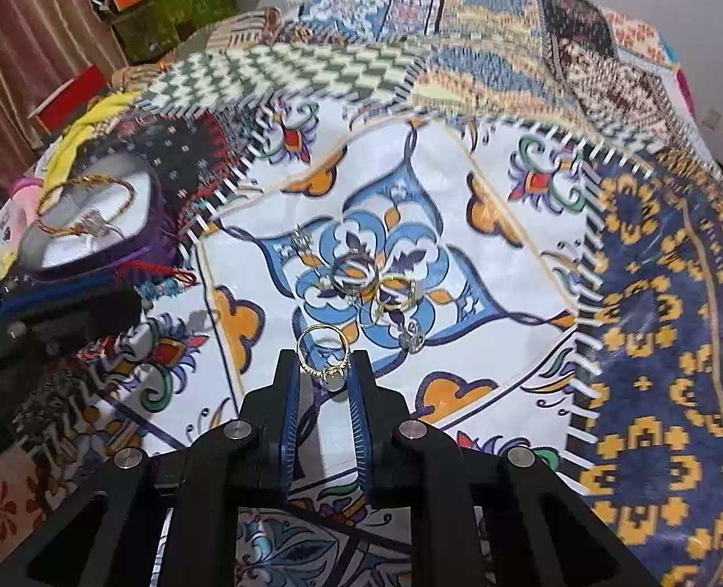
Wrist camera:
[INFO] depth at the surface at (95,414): 12.0 centimetres.
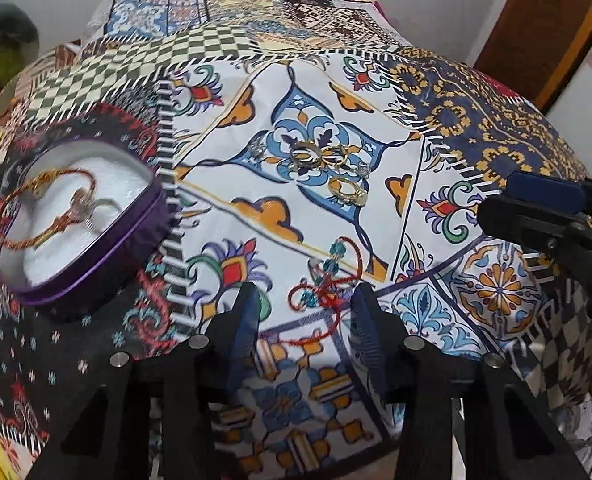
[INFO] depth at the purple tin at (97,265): 9.4 centimetres.
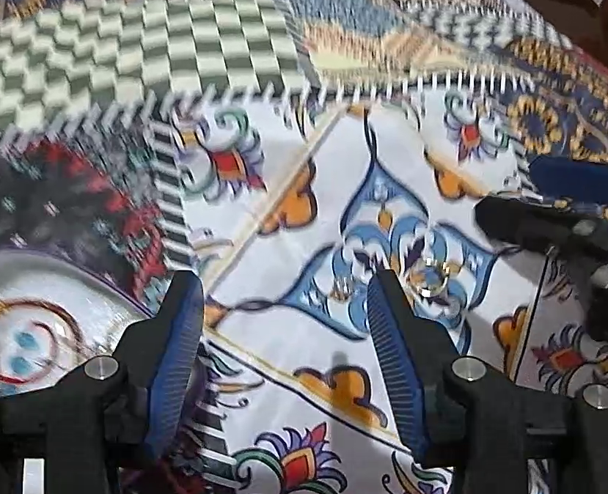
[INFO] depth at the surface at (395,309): 10.6 centimetres.
